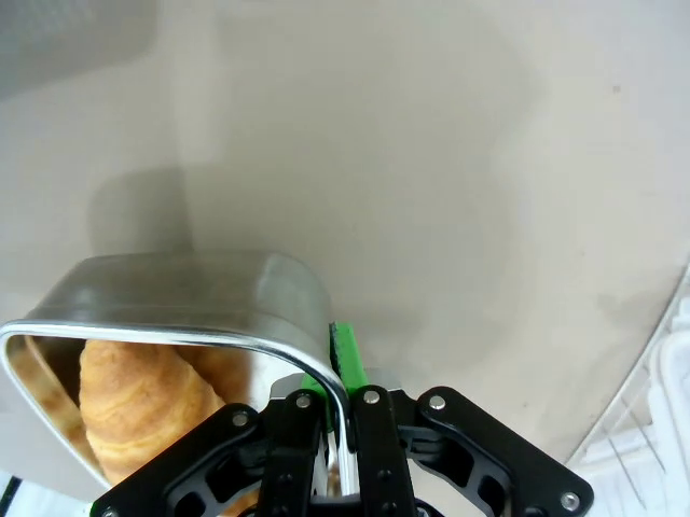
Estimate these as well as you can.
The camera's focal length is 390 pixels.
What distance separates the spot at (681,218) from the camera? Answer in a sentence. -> The spot at (681,218) sits 16.1 cm from the camera.
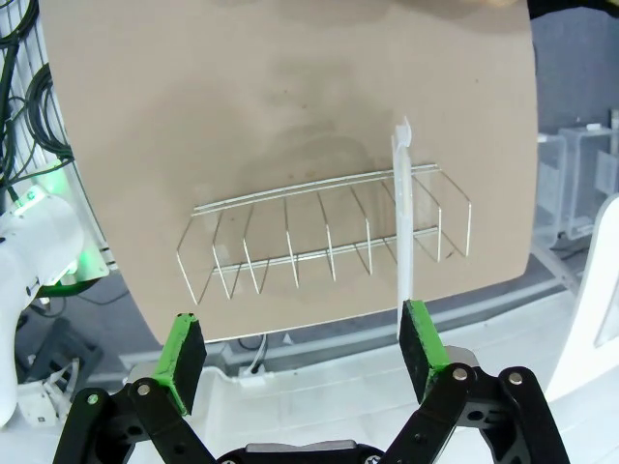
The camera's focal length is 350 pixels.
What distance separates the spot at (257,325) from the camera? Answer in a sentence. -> The spot at (257,325) sits 49.8 cm from the camera.
